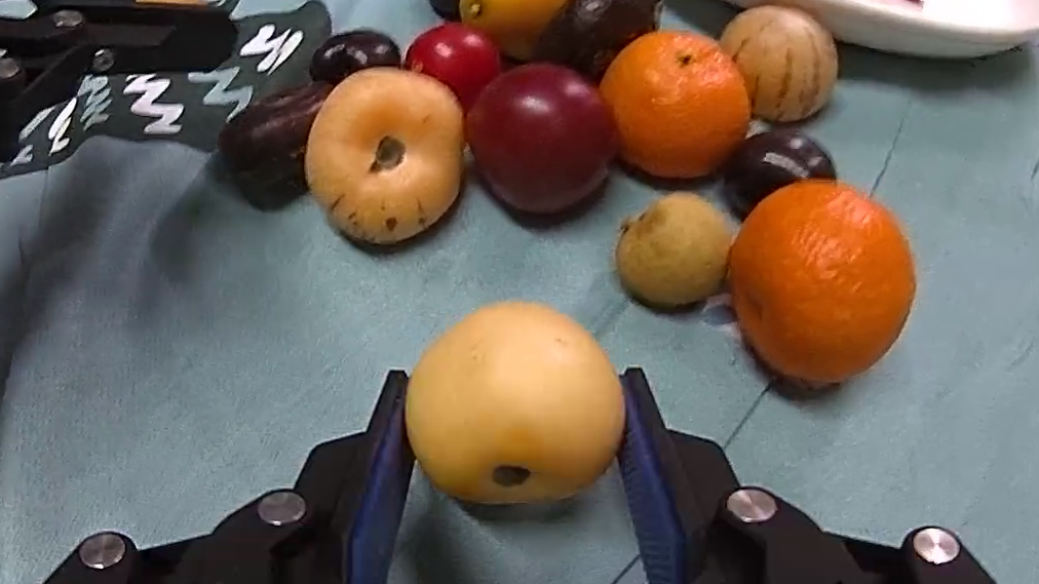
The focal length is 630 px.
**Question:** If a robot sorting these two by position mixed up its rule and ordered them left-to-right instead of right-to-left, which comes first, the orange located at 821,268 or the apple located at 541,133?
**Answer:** the apple

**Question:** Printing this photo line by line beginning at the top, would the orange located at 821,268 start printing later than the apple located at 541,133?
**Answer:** yes

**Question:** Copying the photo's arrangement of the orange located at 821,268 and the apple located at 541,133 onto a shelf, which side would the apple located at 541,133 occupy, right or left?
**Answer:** left

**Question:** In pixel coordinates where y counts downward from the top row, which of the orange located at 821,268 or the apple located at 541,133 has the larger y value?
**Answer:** the orange

